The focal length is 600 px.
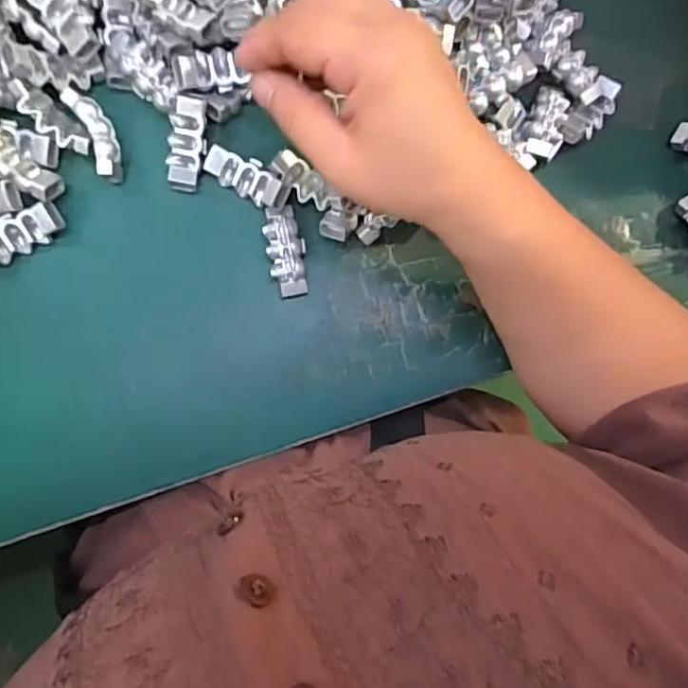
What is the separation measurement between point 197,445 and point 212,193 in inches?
5.47

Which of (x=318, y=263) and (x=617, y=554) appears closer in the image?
(x=617, y=554)

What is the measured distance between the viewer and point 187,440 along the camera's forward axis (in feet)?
1.11

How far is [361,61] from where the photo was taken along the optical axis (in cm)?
23.1

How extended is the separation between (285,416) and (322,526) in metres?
0.11

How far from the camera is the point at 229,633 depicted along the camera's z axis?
0.636 feet

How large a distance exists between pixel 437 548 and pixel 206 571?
0.280 feet

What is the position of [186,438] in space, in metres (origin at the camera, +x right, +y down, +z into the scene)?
(-0.088, 0.053, 0.338)

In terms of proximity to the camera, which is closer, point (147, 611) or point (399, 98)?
point (147, 611)

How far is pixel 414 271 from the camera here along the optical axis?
0.35 metres

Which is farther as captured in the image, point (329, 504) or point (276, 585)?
point (329, 504)

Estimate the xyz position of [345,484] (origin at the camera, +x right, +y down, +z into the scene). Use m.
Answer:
(0.001, 0.060, 0.255)

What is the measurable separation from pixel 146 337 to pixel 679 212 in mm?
322

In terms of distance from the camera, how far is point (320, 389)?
1.109 ft

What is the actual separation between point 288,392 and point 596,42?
279 millimetres

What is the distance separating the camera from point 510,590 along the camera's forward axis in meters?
0.20

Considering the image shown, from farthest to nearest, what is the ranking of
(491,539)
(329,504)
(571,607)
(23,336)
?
(23,336) → (329,504) → (491,539) → (571,607)

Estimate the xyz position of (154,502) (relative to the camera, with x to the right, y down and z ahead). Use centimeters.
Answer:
(-10.6, 8.9, 33.8)

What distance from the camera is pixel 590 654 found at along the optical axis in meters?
0.18

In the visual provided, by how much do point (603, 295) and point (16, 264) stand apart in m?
0.30

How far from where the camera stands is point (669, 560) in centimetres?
20.5

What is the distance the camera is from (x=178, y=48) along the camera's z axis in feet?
1.03

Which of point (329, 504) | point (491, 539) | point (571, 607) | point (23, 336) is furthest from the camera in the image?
point (23, 336)
